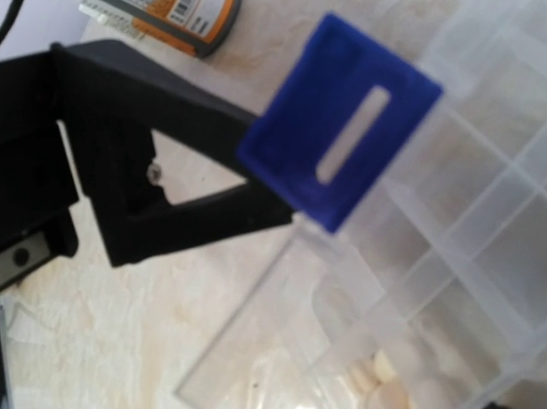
Let me check the distance from the surface at (410, 156) to the surface at (353, 285).
=> The surface at (410, 156) and the surface at (353, 285) sit about 0.044 m from each other.
What is the distance between the camera and the surface at (355, 279)?
=> Seen from the camera, the surface at (355, 279) lies at a depth of 0.139 m.
What distance separates the surface at (353, 285) from the camera?
=> The distance from the camera to the surface at (353, 285) is 0.139 m.
